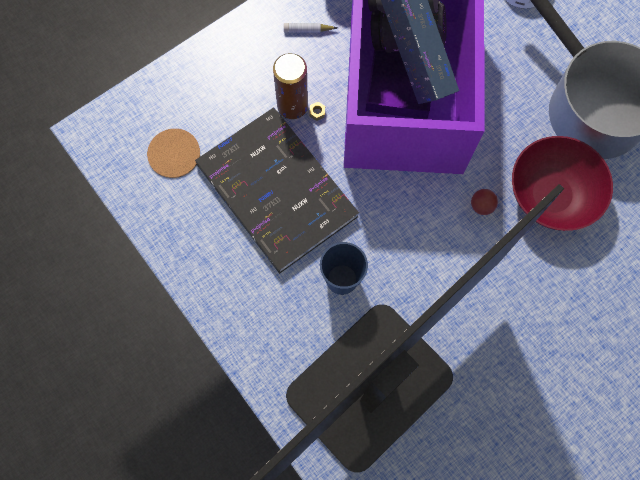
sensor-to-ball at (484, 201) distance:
1.2 m
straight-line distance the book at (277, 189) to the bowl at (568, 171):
0.5 m
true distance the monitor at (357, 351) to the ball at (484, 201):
0.3 m
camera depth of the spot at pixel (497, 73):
1.3 m
